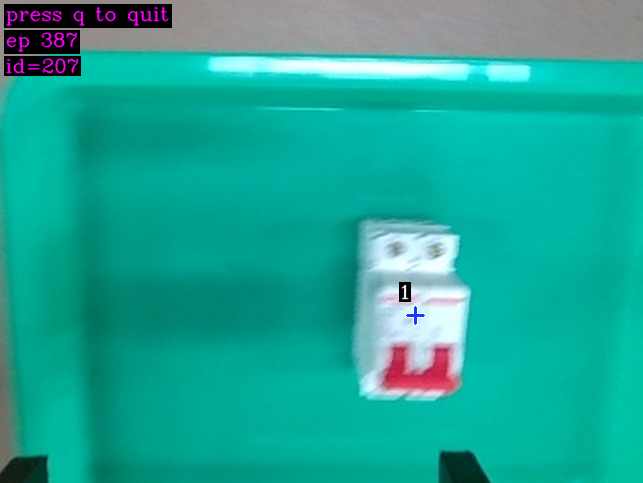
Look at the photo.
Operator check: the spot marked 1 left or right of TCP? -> right
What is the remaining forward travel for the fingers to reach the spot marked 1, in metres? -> 0.112 meters
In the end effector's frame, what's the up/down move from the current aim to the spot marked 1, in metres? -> 0.008 meters up
